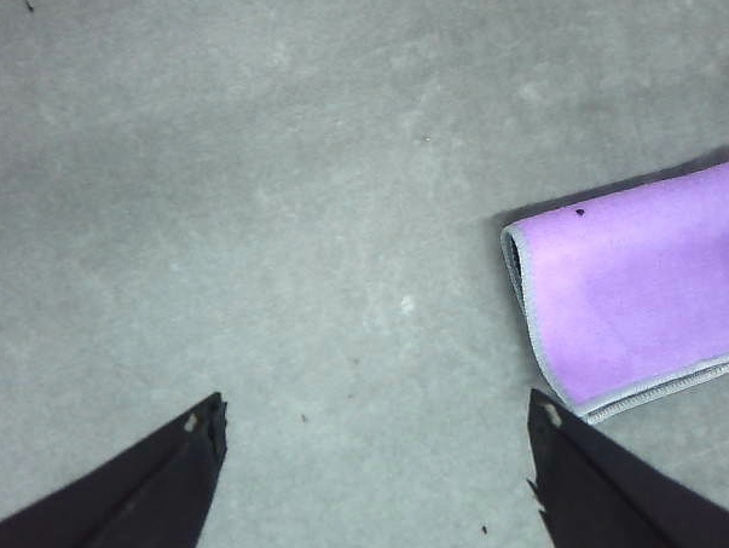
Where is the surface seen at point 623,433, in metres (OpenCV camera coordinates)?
(0.159, 0.098, 0.335)

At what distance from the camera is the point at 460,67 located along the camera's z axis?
1.060 ft

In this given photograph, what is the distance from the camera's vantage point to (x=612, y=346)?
1.032ft

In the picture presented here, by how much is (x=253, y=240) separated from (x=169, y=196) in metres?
0.050

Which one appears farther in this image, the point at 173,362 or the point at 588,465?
the point at 173,362

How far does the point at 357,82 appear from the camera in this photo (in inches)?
12.42

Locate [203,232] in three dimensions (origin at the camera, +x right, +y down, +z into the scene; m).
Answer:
(-0.088, -0.023, 0.304)

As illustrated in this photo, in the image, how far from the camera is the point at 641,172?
0.336 metres

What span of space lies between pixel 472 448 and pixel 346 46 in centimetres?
24.4

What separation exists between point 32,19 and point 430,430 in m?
0.311

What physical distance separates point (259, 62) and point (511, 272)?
7.37 inches

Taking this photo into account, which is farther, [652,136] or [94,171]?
[652,136]

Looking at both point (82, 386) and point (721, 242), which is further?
point (721, 242)

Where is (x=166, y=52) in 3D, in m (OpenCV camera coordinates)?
(-0.107, -0.120, 0.302)

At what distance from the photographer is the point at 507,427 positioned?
12.81 inches

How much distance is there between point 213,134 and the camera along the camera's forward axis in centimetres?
30.5

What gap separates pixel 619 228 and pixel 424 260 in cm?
11.4

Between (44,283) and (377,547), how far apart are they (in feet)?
0.764

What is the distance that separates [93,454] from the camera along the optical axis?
0.971ft

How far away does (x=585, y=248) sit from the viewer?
0.311 meters

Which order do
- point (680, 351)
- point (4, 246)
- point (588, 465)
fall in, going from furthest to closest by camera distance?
point (680, 351) > point (4, 246) > point (588, 465)

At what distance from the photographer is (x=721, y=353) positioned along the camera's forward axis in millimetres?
331

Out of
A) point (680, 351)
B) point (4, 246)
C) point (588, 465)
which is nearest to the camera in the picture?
point (588, 465)
